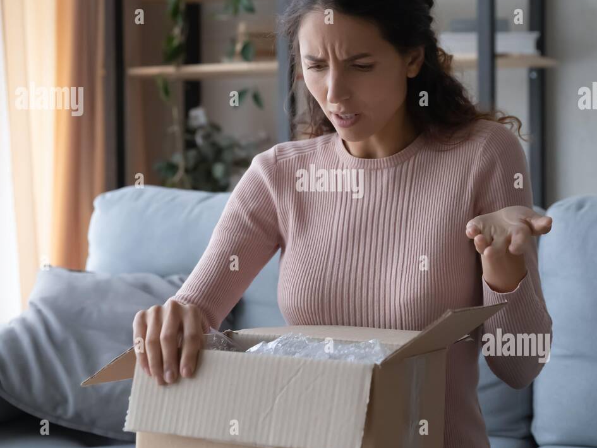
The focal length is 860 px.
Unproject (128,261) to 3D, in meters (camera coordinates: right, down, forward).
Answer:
(-0.39, 0.09, 1.99)

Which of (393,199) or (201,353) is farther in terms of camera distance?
(393,199)

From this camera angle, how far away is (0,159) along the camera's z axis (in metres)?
2.53

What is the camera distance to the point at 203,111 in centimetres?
306

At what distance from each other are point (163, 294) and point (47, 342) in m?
0.26

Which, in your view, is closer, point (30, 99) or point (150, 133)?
point (30, 99)

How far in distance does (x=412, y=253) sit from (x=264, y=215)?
0.77 ft

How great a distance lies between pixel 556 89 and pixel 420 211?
168 centimetres

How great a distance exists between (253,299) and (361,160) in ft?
2.23

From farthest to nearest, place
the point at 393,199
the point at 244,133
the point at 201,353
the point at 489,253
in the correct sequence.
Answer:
the point at 244,133, the point at 393,199, the point at 489,253, the point at 201,353

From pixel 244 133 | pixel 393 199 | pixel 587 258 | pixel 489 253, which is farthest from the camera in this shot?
pixel 244 133

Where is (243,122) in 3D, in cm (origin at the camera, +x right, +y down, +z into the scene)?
(-20, -37, 315)

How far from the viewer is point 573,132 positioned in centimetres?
265

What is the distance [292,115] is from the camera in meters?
2.12

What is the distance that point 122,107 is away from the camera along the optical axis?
297 cm

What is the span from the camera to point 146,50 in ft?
10.8

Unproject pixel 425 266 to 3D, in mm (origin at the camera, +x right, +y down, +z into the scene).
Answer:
(167, 56, 1123)

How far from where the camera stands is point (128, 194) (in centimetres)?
211

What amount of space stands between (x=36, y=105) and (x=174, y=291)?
1107 millimetres

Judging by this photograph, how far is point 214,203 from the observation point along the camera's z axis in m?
1.97

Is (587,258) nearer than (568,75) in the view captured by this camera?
Yes

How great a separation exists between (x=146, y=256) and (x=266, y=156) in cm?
75

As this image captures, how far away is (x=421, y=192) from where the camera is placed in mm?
1191
